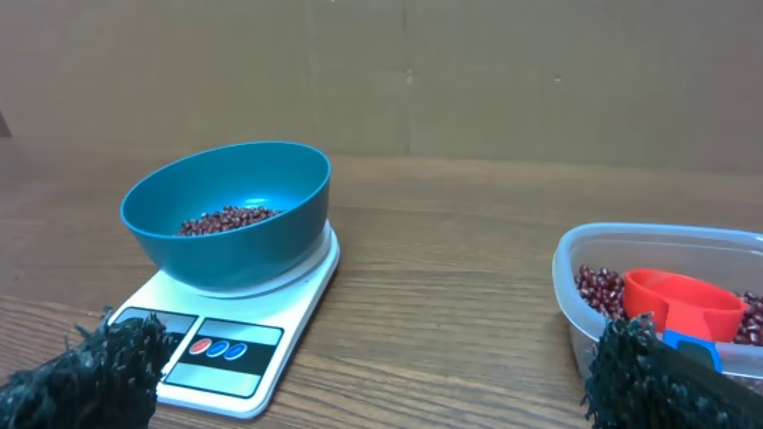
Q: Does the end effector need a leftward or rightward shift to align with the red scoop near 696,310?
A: The answer is right.
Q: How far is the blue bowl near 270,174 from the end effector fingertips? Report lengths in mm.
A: approx 371 millimetres
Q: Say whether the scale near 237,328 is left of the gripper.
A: Yes.
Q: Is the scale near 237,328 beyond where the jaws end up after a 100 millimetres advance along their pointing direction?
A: Yes.
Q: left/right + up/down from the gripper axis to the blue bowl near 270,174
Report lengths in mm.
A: Go 116 millimetres left and 109 millimetres down.
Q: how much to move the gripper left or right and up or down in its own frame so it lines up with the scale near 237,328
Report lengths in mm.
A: The gripper should go 110 millimetres left and 165 millimetres down.
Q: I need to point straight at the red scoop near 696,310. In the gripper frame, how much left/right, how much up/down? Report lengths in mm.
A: You'd move 173 millimetres right and 96 millimetres down.
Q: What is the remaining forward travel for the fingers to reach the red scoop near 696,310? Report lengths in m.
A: Around 0.122 metres forward.
